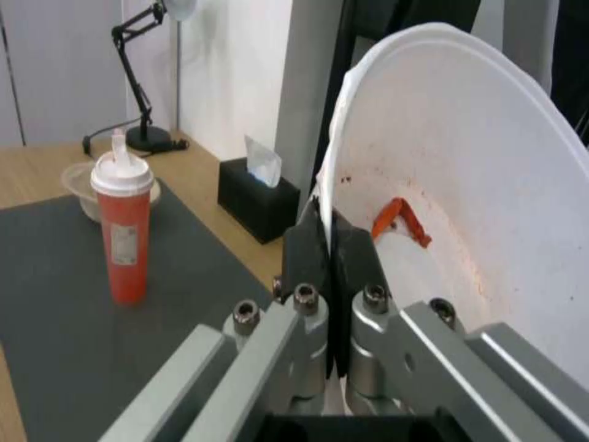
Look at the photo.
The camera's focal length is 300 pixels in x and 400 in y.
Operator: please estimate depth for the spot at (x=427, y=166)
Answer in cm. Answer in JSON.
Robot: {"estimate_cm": 21.8}
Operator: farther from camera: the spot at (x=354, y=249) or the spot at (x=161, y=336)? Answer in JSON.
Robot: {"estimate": "spot at (x=161, y=336)"}
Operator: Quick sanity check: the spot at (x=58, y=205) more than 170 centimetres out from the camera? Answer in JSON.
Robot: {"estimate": false}
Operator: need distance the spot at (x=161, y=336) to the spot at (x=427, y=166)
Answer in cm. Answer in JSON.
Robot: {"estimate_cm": 47.8}
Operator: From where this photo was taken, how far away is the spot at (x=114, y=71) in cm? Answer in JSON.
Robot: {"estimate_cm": 133.6}
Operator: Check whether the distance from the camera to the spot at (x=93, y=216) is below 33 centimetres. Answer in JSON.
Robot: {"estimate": false}
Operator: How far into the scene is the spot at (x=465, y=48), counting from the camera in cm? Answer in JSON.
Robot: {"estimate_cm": 17.7}
